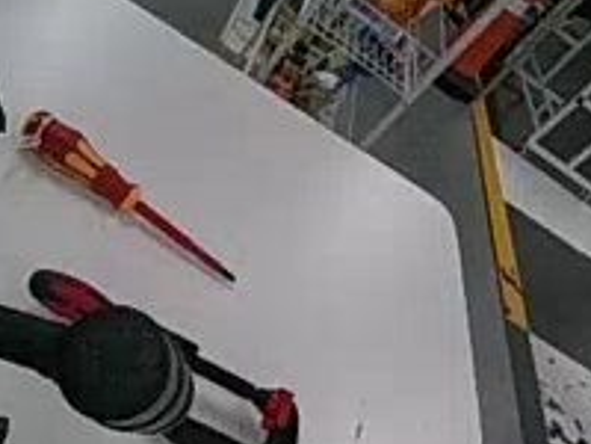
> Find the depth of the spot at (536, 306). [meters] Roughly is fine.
Approx. 2.50 meters.
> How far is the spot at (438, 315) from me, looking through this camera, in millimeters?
Approx. 669 millimeters.
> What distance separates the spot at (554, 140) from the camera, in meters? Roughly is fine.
Approx. 3.72 meters.
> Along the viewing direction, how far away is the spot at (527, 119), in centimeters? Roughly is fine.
Approx. 385 centimeters.
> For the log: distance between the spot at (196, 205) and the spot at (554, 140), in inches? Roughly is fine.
Approx. 139 inches.
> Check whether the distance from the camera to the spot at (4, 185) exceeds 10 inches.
Yes.
